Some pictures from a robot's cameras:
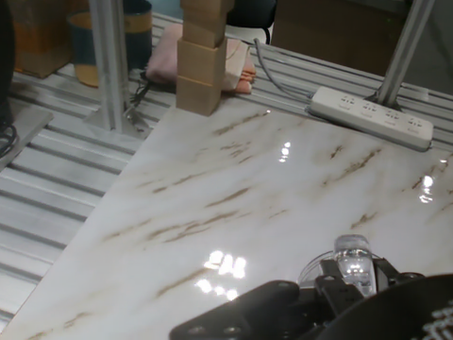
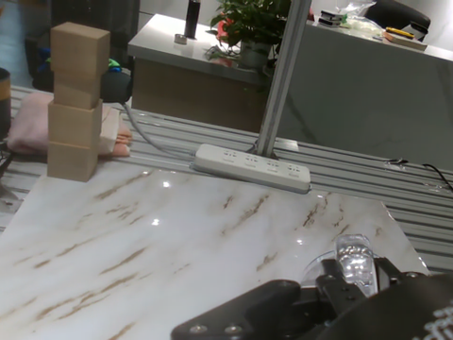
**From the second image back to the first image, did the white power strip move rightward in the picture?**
yes

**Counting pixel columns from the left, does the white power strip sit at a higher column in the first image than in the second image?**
yes

